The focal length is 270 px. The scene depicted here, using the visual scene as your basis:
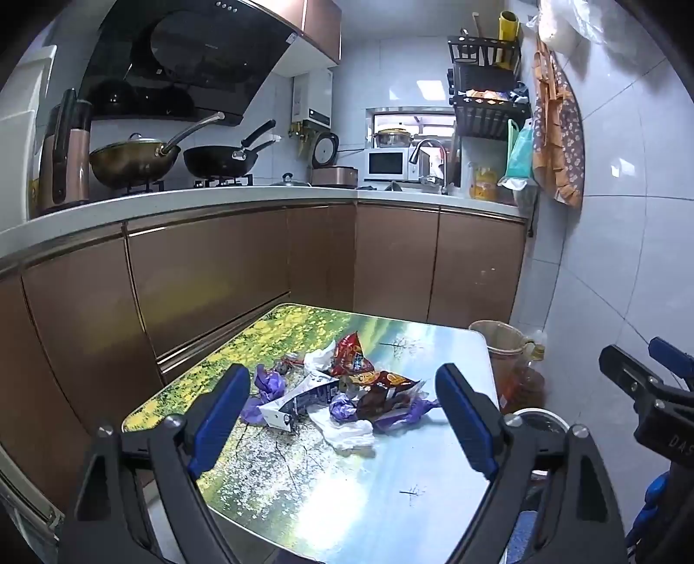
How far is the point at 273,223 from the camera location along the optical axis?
83.3cm

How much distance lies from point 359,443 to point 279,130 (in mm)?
1744

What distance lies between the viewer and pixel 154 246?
0.47m

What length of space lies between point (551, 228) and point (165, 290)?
1.34 meters

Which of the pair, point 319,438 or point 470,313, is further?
point 470,313

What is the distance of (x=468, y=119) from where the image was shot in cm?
113.6

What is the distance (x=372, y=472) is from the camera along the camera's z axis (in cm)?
28.5

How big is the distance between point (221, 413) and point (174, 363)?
62.9 cm

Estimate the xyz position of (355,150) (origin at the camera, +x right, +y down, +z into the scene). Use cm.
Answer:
(9.3, -106.0, 180.0)

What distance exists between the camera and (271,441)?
0.33 meters

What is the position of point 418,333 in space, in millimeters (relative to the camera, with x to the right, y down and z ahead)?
(185, 102, 633)

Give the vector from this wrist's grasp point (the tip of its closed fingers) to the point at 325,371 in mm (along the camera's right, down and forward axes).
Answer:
(-32, 105, 325)

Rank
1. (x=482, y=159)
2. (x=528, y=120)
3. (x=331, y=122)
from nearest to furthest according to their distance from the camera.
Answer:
1. (x=528, y=120)
2. (x=482, y=159)
3. (x=331, y=122)

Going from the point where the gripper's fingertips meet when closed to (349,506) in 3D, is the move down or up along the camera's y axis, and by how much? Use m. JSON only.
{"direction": "down", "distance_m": 0.215}

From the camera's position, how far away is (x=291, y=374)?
481 mm

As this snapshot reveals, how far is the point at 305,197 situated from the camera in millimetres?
948

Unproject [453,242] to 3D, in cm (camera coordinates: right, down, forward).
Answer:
(54.3, -24.4, 121.9)

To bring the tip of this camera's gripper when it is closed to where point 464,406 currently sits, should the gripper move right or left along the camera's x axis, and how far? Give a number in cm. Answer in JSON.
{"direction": "right", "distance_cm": 4.5}

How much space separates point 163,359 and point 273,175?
1.34 meters

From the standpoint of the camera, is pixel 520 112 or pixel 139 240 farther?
pixel 520 112

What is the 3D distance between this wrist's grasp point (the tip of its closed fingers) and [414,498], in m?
0.26

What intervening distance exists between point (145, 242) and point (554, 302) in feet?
4.61

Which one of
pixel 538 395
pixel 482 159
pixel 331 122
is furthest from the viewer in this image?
pixel 331 122

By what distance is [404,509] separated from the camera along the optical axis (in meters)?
0.23

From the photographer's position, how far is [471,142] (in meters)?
1.44

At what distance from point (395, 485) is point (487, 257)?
117.9cm

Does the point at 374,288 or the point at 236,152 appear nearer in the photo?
the point at 236,152
